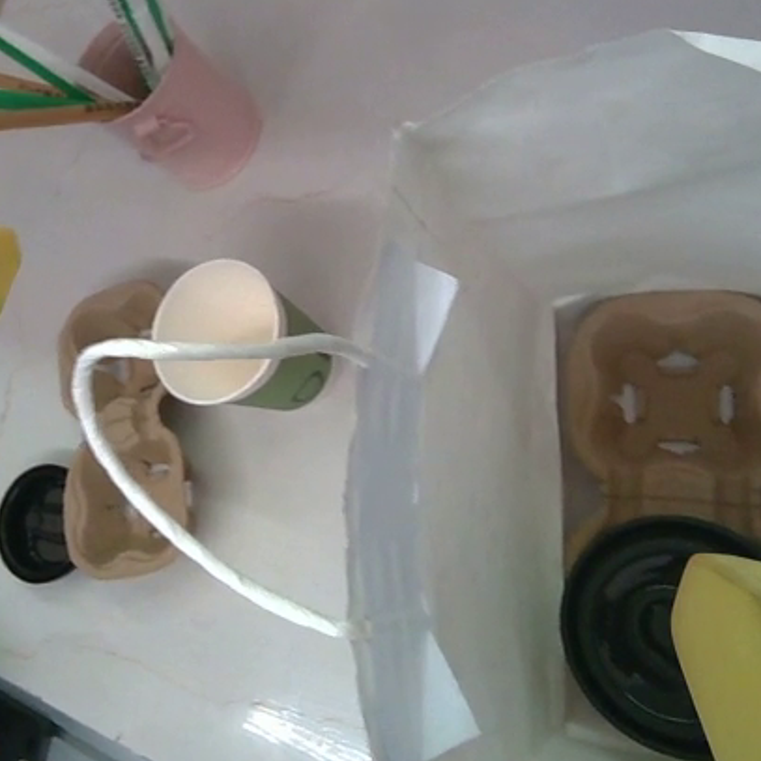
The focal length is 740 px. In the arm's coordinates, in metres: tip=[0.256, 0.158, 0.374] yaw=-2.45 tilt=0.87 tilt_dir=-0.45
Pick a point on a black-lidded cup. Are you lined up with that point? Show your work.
Black-lidded cup: at (632, 638)
Going straight down, the gripper lands at: (569, 568)
Error right in the picture ≈ 0.022 m
Error up in the picture ≈ -0.026 m
Picture right, in the arm's axes = (cos(yaw), sin(yaw)) = (cos(-2.45), sin(-2.45)) = (-0.770, -0.638)
Picture up, in the arm's axes = (-sin(yaw), cos(yaw)) = (0.638, -0.770)
Move = error right × picture right + error up × picture up = 0.022 × (-0.770, -0.638) + (-0.026) × (0.638, -0.770) = (-0.034, 0.006) m
New position = tip + move = (0.256, 0.158) + (-0.034, 0.006) = (0.222, 0.164) m
Length of the move = √((-0.034)² + 0.006²) = 0.035 m
Lined up (within 0.02 m)? 0.035 ≥ 0.02, so no
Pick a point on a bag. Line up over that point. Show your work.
Bag: at (586, 199)
Going straight down, the gripper lands at: (569, 568)
Error right in the picture ≈ 0.028 m
Error up in the picture ≈ 0.126 m
Picture right, in the arm's axes = (cos(yaw), sin(yaw)) = (cos(-2.45), sin(-2.45)) = (-0.770, -0.638)
Picture up, in the arm's axes = (-sin(yaw), cos(yaw)) = (0.638, -0.770)
Move = error right × picture right + error up × picture up = 0.028 × (-0.770, -0.638) + 0.126 × (0.638, -0.770) = (0.059, -0.115) m
New position = tip + move = (0.256, 0.158) + (0.059, -0.115) = (0.315, 0.043) m
Length of the move = √(0.059² + (-0.115)²) = 0.129 m
Lined up before the move (within 0.02 m)? 0.129 ≥ 0.02, so no
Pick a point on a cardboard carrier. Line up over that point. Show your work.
Cardboard carrier: at (679, 389)
Going straight down, the gripper lands at: (569, 568)
Error right in the picture ≈ 0.052 m
Error up in the picture ≈ 0.093 m
Picture right, in the arm's axes = (cos(yaw), sin(yaw)) = (cos(-2.45), sin(-2.45)) = (-0.770, -0.638)
Picture up, in the arm's axes = (-sin(yaw), cos(yaw)) = (0.638, -0.770)
Move = error right × picture right + error up × picture up = 0.052 × (-0.770, -0.638) + 0.093 × (0.638, -0.770) = (0.019, -0.105) m
New position = tip + move = (0.256, 0.158) + (0.019, -0.105) = (0.275, 0.053) m
Length of the move = √(0.019² + (-0.105)²) = 0.107 m
Lined up before the move (within 0.02 m)? 0.107 ≥ 0.02, so no
